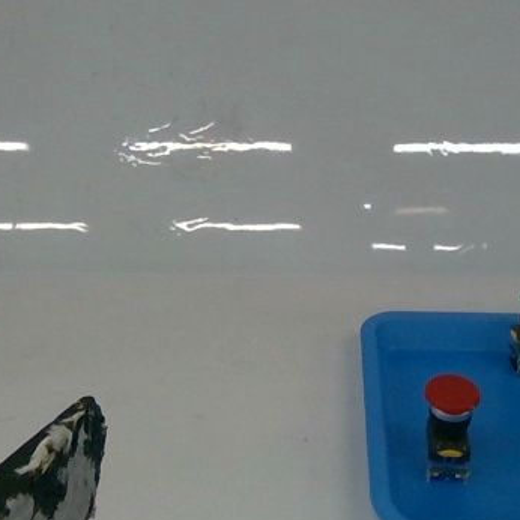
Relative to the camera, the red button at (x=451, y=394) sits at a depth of 41.3cm.
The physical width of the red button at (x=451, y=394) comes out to 3.5cm.
